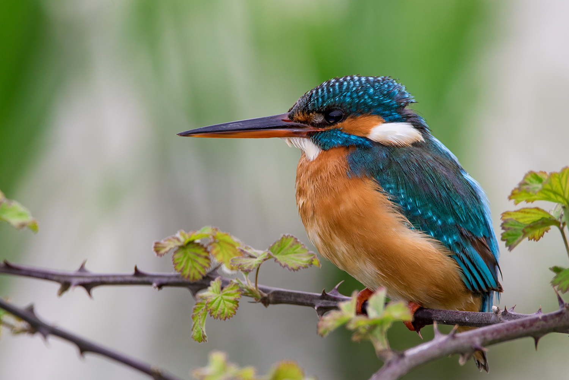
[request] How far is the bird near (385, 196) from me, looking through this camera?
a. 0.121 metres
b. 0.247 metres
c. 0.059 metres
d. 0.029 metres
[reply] b.
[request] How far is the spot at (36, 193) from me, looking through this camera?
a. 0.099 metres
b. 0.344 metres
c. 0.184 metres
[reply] b.
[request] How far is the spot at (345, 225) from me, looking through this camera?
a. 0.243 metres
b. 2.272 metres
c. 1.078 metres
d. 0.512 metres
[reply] a.
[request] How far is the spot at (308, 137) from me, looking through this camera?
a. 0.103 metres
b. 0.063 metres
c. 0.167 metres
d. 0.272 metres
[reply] d.
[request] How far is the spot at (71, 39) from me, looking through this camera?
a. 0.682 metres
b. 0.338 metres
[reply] b.
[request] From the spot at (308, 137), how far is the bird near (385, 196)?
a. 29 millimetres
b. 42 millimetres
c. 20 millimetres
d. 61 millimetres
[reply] b.
